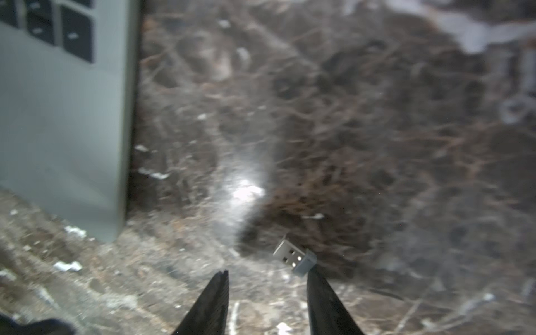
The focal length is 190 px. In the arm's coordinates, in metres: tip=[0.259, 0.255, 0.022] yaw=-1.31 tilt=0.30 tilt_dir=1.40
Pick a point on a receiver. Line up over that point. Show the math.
Receiver: pixel (295, 257)
Going straight down, the gripper lands at: (271, 264)
Gap right in the picture: about 0.013 m
Gap up in the picture: about 0.010 m
Picture right, in the arm's axes = (cos(yaw), sin(yaw)) = (cos(-1.31), sin(-1.31)) = (0.258, -0.966)
Picture up, in the arm's axes = (-sin(yaw), cos(yaw)) = (0.966, 0.258)
Move = gap right * picture right + gap up * picture up = 0.013 * (0.258, -0.966) + 0.010 * (0.966, 0.258) = (0.013, -0.010) m
New position = tip + move = (0.259, 0.255) + (0.013, -0.010) = (0.272, 0.245) m
Distance to move = sqrt(0.013^2 + (-0.010)^2) = 0.016 m
Lined up before the move (within 0.02 m)? 0.016 < 0.02, so yes
